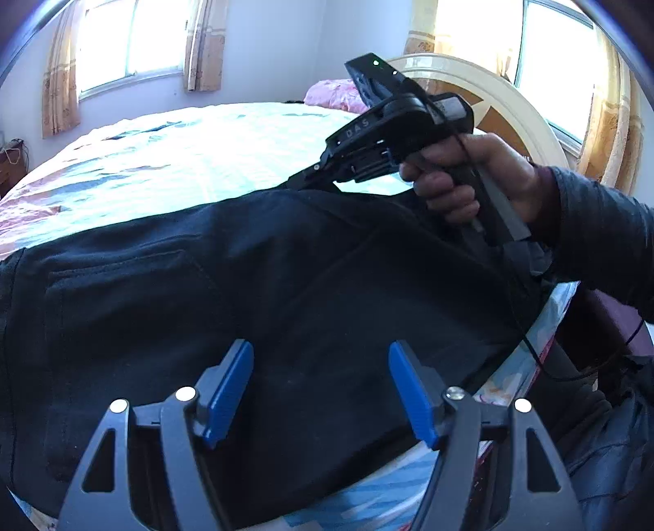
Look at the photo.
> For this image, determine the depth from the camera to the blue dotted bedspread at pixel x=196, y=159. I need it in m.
About 0.312m
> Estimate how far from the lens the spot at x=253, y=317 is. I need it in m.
About 0.131m
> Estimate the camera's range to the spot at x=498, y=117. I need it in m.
About 0.795m
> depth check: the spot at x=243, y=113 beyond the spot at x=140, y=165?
Yes
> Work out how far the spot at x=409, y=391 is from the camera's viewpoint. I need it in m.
About 0.084m
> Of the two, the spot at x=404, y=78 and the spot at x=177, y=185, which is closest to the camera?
The spot at x=404, y=78
